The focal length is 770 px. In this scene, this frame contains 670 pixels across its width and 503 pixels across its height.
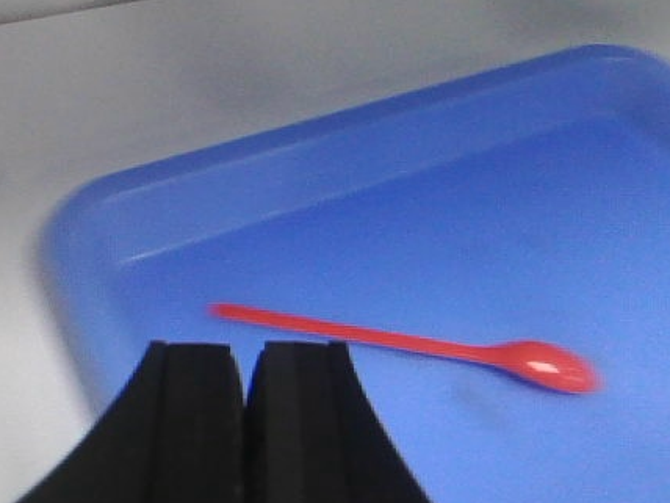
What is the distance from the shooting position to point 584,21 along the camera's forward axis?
0.50 m

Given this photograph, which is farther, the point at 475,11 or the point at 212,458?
the point at 475,11

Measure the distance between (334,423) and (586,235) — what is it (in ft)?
0.93

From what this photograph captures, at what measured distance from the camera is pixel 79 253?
0.28 m

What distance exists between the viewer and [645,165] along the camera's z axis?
39.4 cm

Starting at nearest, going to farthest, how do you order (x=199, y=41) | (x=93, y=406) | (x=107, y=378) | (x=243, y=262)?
(x=107, y=378) → (x=93, y=406) → (x=243, y=262) → (x=199, y=41)

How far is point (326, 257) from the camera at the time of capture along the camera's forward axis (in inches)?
13.01

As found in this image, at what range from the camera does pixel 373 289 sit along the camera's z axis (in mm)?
321

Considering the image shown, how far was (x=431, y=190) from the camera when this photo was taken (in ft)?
1.20

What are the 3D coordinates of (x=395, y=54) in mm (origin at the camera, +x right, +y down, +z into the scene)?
(35, -115, 449)

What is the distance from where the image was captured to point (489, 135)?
38.9cm

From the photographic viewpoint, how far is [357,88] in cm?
42.2

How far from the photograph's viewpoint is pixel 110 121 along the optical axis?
0.38m

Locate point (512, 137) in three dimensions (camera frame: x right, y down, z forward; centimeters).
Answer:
(8.8, -5.8, 39.7)

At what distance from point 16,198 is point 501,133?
236 mm

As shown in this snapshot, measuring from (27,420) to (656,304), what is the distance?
0.25 metres

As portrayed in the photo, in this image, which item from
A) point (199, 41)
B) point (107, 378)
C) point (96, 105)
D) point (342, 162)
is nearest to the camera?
point (107, 378)

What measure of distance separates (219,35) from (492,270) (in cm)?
22.2

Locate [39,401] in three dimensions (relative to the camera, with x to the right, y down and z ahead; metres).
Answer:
(-0.105, 0.054, 0.272)

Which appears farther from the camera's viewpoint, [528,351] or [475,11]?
[475,11]

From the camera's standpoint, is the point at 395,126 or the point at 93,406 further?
the point at 395,126

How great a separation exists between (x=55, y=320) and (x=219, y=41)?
0.21m

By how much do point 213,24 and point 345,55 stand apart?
0.08 m
